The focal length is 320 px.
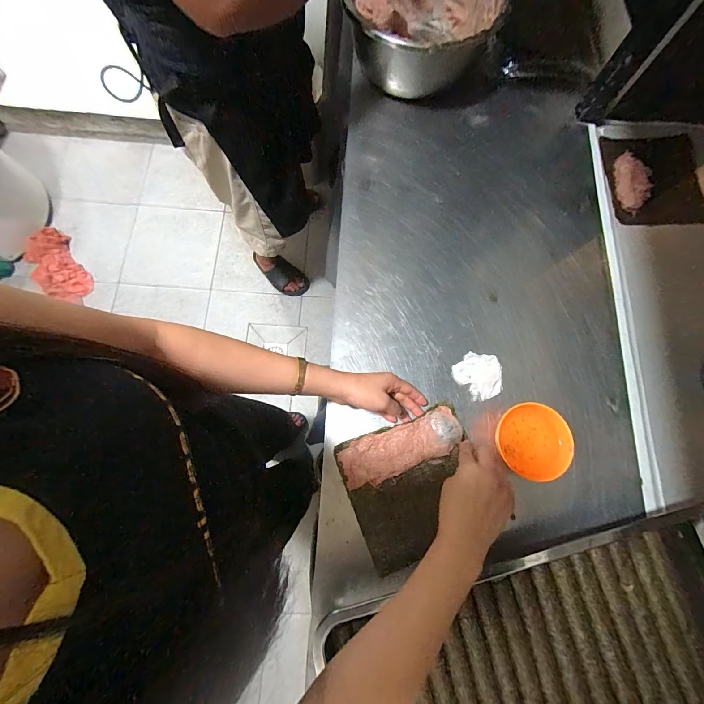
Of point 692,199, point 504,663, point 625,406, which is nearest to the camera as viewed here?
point 504,663

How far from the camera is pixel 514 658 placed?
408mm

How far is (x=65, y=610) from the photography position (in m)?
0.133

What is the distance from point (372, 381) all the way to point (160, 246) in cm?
149.2

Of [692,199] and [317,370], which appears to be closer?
[317,370]

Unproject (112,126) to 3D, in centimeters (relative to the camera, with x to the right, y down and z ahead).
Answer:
(-113.8, -106.8, 154.0)

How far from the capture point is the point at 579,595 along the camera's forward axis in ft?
1.399

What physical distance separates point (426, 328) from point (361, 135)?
1.324ft

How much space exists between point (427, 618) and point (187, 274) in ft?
4.908

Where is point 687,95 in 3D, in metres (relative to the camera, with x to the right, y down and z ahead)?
(0.604, -0.461, 0.584)

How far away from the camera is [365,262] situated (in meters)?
0.560

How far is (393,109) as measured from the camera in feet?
2.160

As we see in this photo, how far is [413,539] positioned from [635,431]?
38.9cm

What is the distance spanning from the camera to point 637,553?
1.426ft

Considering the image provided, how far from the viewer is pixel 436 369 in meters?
0.525

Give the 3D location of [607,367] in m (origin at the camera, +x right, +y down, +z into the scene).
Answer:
(0.417, 0.025, 0.529)

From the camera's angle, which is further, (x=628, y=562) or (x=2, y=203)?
(x=2, y=203)

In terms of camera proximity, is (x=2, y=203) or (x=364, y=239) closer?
(x=364, y=239)

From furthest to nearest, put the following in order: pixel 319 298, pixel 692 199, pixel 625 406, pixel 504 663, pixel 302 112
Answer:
pixel 319 298 > pixel 302 112 > pixel 692 199 > pixel 625 406 > pixel 504 663

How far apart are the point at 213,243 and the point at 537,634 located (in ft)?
5.310

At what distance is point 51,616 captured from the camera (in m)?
0.130

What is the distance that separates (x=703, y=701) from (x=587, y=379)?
0.413 metres

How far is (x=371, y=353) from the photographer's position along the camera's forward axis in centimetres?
52.9
